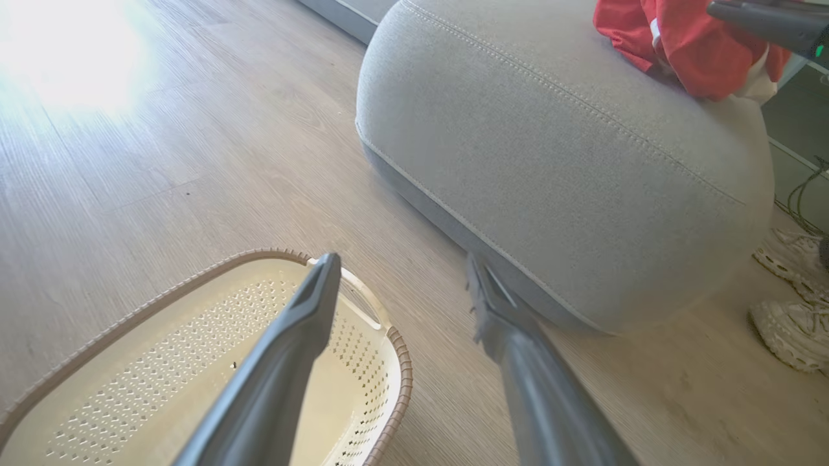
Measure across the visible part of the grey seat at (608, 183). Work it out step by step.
True size ≈ 53.3 cm
Opposite edges: (372, 39), (739, 263)
Size in pixels = √((739 − 372)² + (263 − 39)²) = 430 px
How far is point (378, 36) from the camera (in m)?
0.460
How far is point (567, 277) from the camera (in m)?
0.415
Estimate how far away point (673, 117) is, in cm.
32.5
